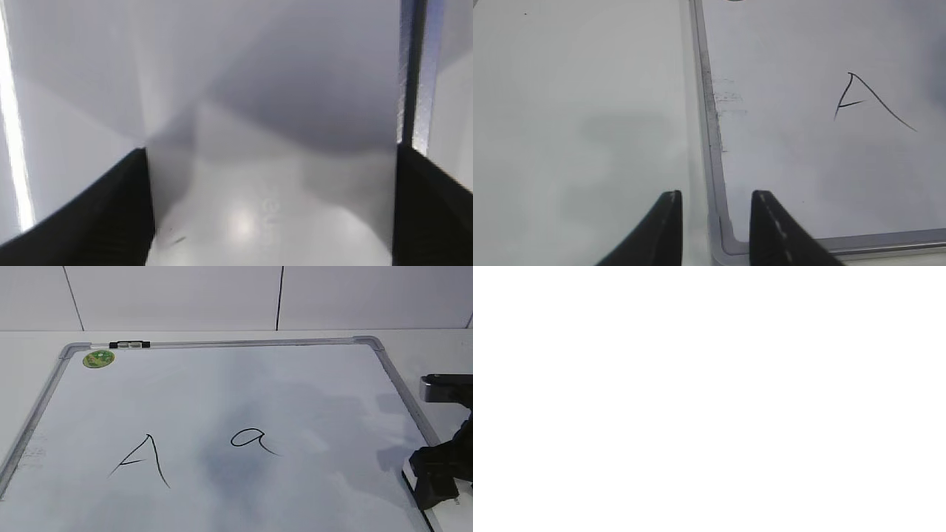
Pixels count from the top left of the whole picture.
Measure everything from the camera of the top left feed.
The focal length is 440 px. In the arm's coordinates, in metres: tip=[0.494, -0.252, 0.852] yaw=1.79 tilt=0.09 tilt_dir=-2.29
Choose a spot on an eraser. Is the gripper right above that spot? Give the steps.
Eraser: pixel (271, 61)
Spot straight below the gripper: (267, 173)
Error right in the picture ≈ 0.001 m
Error up in the picture ≈ 0.034 m
Picture right, in the arm's axes = (cos(yaw), sin(yaw)) = (cos(1.79), sin(1.79)) = (-0.217, 0.976)
Picture up, in the arm's axes = (-sin(yaw), cos(yaw)) = (-0.976, -0.217)
Move = error right * picture right + error up * picture up = 0.001 * (-0.217, 0.976) + 0.034 * (-0.976, -0.217) = (-0.033, -0.006) m
Target = tip + move = (0.494, -0.252) + (-0.033, -0.006) = (0.461, -0.258) m
Length of the move = sqrt((-0.033)^2 + (-0.006)^2) = 0.034 m
Lined up (within 0.02 m)? 0.034 >= 0.02, so no
